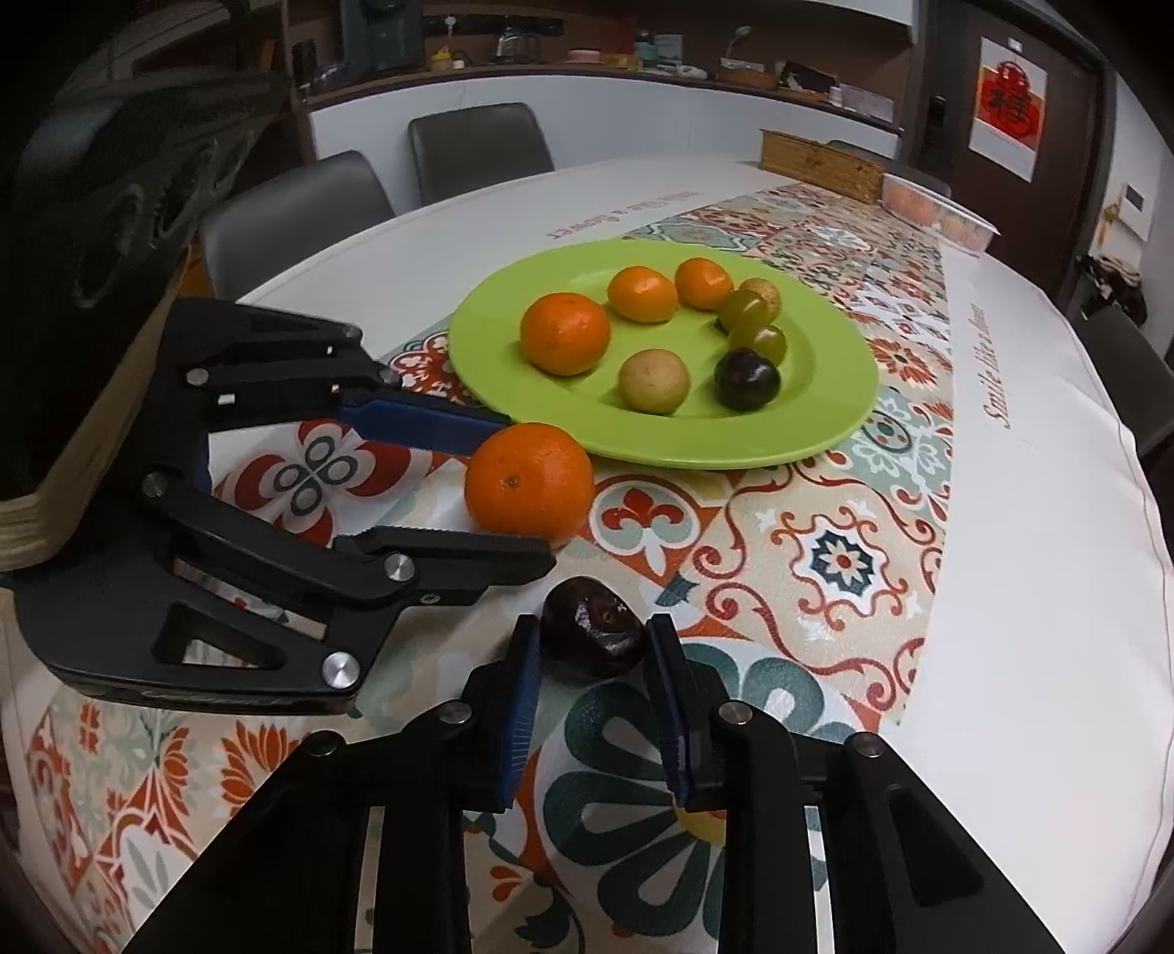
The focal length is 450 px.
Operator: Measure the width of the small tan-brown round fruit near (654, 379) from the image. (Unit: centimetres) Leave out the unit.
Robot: 2.8
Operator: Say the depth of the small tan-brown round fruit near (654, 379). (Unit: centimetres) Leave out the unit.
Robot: 16.6
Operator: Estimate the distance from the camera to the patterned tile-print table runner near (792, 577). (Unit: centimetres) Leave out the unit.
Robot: 14.1
